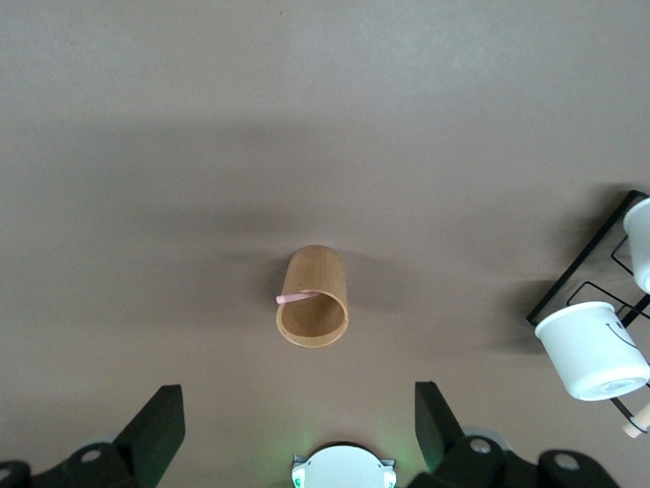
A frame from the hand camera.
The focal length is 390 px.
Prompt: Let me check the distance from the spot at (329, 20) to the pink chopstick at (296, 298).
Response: 31.5 centimetres

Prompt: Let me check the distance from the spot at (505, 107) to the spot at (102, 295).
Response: 61.9 centimetres

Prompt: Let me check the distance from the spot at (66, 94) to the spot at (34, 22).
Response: 7.8 centimetres

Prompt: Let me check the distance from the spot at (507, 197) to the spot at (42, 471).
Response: 95.6 centimetres

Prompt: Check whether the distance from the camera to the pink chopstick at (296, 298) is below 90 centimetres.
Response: Yes

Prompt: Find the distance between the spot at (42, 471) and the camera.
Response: 74.9 centimetres

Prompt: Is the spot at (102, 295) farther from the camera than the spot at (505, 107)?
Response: Yes

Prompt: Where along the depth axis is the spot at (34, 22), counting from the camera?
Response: 45.2 centimetres

